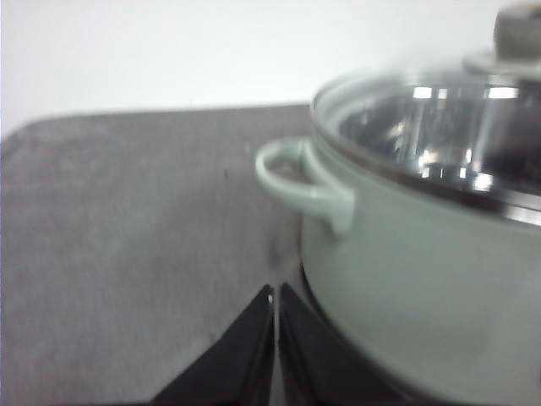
Which one's nearer, the point at (x=402, y=291) or the point at (x=215, y=189)? Use a full sentence.
Answer: Of the point at (x=402, y=291) and the point at (x=215, y=189), the camera is closer to the point at (x=402, y=291).
How far into the scene is the point at (x=116, y=278), counting from the camera? Use a full sentence.
Answer: From the viewpoint of this photo, the point at (x=116, y=278) is 32.3 cm away.
Tell me which of the point at (x=297, y=58) and the point at (x=450, y=255) sits nearer to the lens. Use a full sentence.
Answer: Checking the point at (x=297, y=58) against the point at (x=450, y=255), the one with less depth is the point at (x=450, y=255).
camera to the sage-green steamer located at (x=423, y=279) longer than camera to the point at (x=371, y=340)? Return a boolean.
Answer: False
How far away from the viewer does the point at (x=34, y=189) sit? Use a full sentence.
Answer: The camera is separated from the point at (x=34, y=189) by 46.0 cm.
